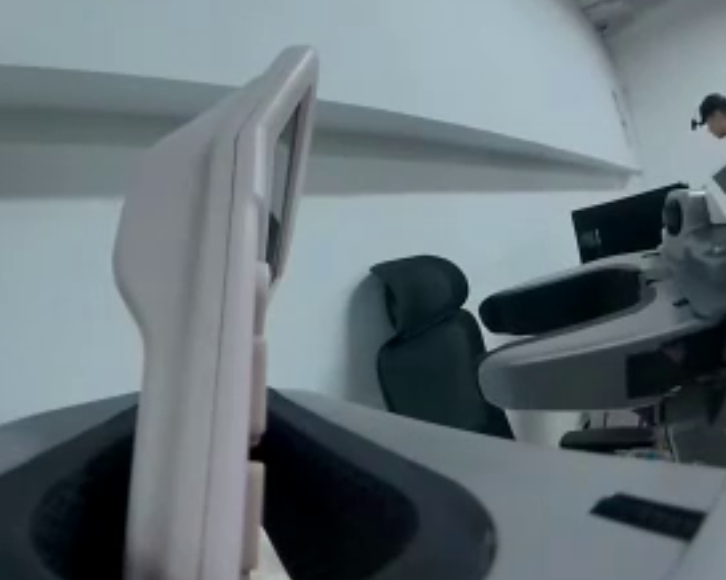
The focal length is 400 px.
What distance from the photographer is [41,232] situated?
47.1 cm

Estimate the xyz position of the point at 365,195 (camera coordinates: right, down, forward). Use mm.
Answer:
(13, -233, 1015)

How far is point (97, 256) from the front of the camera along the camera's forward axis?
540mm

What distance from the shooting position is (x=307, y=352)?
2.803 feet

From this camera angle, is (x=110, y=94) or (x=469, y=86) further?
(x=469, y=86)

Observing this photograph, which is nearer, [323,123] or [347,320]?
[323,123]

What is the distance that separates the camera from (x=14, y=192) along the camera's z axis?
17.15 inches

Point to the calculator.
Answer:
(216, 371)

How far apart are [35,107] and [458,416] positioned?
104.4 cm

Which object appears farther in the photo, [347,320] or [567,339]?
[347,320]

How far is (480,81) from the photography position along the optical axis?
4.068 feet

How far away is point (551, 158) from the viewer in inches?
78.38

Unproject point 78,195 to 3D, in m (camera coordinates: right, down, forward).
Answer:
(-0.441, -0.136, 0.512)

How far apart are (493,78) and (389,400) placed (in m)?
1.13

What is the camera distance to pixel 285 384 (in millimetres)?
814

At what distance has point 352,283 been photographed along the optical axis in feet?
3.15

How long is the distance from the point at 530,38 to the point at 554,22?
2.815ft

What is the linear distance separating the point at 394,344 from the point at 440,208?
0.54 m
